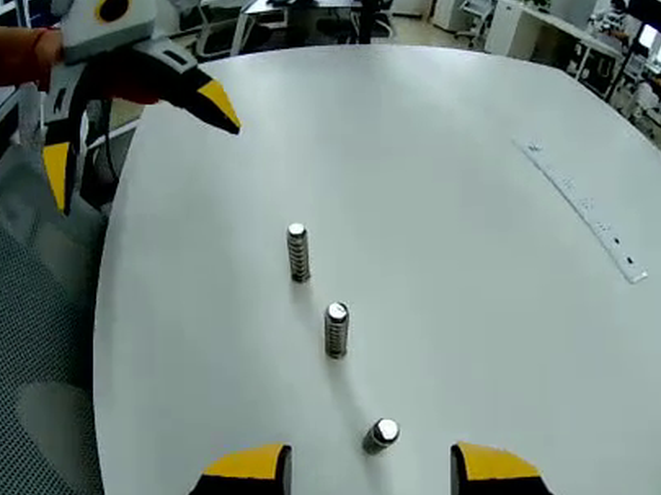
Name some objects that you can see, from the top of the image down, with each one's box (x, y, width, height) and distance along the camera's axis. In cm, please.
white power strip: [514, 140, 134, 143]; 37.1 cm
silver metal cylinder: [287, 224, 23, 59]; 25.5 cm
silver metal cylinder: [325, 302, 24, 57]; 21.4 cm

